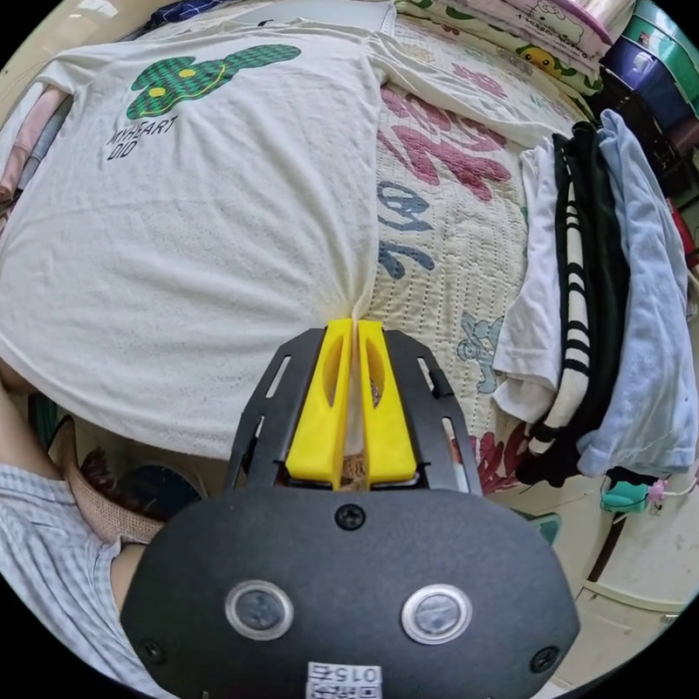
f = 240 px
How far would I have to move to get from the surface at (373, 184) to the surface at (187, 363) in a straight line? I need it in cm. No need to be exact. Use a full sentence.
The vector from the surface at (373, 184) to the surface at (187, 363) has a length of 29 cm.
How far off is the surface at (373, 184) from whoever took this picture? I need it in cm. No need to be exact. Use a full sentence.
The z-distance from the camera to the surface at (373, 184) is 26 cm.
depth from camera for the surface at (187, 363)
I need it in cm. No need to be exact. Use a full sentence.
The surface at (187, 363) appears at a camera distance of 20 cm.
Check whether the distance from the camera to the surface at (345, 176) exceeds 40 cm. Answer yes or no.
no
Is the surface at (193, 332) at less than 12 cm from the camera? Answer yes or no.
no
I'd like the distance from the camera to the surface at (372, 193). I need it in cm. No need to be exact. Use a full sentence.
Looking through the camera, the surface at (372, 193) is about 26 cm away.
